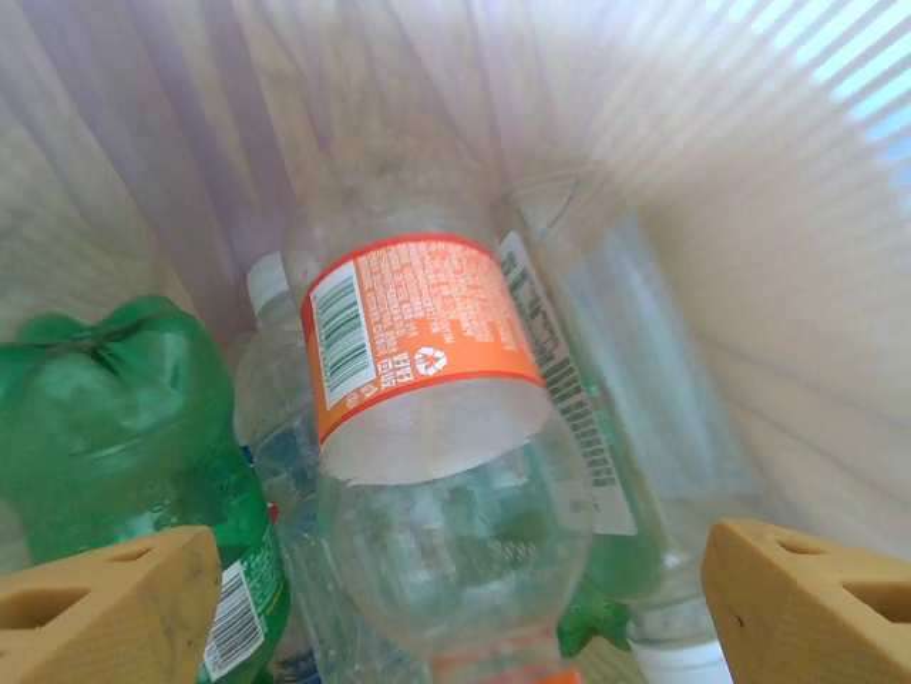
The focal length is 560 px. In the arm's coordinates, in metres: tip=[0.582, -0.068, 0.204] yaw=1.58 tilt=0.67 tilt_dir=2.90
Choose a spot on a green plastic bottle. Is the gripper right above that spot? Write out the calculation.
Green plastic bottle: at (116, 413)
Going straight down, the gripper lands at: (444, 537)
Offset right in the picture ≈ -0.073 m
Offset up in the picture ≈ 0.027 m
Picture right, in the arm's axes = (cos(yaw), sin(yaw)) = (cos(1.58), sin(1.58)) = (-0.009, 1.000)
Picture up, in the arm's axes = (-sin(yaw), cos(yaw)) = (-1.000, -0.009)
Move = offset right * picture right + offset up * picture up = -0.073 * (-0.009, 1.000) + 0.027 * (-1.000, -0.009) = (-0.026, -0.073) m
New position = tip + move = (0.582, -0.068) + (-0.026, -0.073) = (0.556, -0.141) m
Distance to move = sqrt((-0.026)^2 + (-0.073)^2) = 0.077 m
Lined up (within 0.02 m)? 0.077 >= 0.02, so no
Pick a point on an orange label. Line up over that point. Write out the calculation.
Orange label: at (429, 371)
Going straight down, the gripper lands at: (444, 537)
Offset right in the picture ≈ -0.002 m
Offset up in the picture ≈ 0.034 m
Picture right, in the arm's axes = (cos(yaw), sin(yaw)) = (cos(1.58), sin(1.58)) = (-0.009, 1.000)
Picture up, in the arm's axes = (-sin(yaw), cos(yaw)) = (-1.000, -0.009)
Move = offset right * picture right + offset up * picture up = -0.002 * (-0.009, 1.000) + 0.034 * (-1.000, -0.009) = (-0.034, -0.002) m
New position = tip + move = (0.582, -0.068) + (-0.034, -0.002) = (0.548, -0.070) m
Distance to move = sqrt((-0.034)^2 + (-0.002)^2) = 0.034 m
Lined up already (within 0.02 m)? 0.034 >= 0.02, so no
